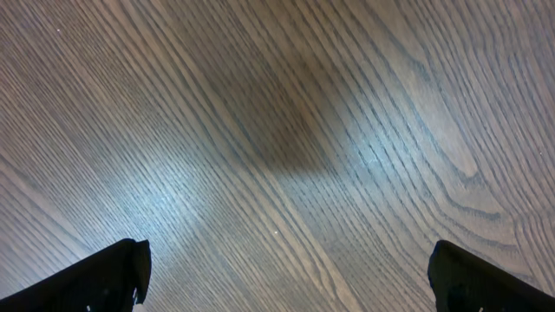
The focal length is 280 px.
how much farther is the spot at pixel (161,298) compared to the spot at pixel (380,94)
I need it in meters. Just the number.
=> 0.051
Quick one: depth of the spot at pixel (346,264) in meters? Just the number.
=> 0.223
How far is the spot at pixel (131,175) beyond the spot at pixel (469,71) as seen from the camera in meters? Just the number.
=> 0.030
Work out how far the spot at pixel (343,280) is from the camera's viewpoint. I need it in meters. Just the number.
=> 0.227
